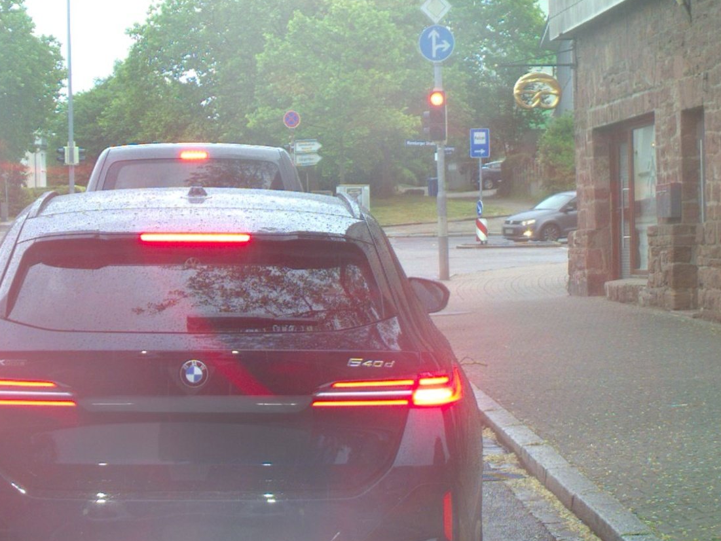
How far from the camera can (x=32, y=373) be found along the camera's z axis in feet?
21.8

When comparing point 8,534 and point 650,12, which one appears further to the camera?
point 650,12

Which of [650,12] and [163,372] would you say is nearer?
[163,372]

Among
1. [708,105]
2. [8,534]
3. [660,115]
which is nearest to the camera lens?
[8,534]

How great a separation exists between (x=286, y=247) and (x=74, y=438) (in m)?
0.84

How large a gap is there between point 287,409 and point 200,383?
0.31m

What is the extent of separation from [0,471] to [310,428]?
93cm

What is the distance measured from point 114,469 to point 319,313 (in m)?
0.76

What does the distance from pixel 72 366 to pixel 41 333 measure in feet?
0.44

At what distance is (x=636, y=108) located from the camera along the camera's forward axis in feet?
85.1

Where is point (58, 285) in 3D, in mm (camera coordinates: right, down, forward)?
(-904, 46, 6693)

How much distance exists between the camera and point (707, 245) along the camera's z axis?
22966 millimetres

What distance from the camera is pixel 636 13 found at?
25.8 m

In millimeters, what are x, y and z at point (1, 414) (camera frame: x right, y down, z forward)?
(-1059, 422, 6597)

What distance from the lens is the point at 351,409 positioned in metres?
6.68

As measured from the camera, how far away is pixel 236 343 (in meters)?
6.62

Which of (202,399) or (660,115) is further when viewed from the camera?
(660,115)

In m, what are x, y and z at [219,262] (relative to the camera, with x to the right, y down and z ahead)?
(-0.42, -0.02, 6.63)

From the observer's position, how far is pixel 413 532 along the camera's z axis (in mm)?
6661

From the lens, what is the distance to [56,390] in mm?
6616

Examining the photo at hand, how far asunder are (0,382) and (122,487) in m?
0.48

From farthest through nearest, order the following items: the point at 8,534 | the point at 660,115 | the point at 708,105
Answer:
the point at 660,115, the point at 708,105, the point at 8,534

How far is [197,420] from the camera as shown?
6.62 metres
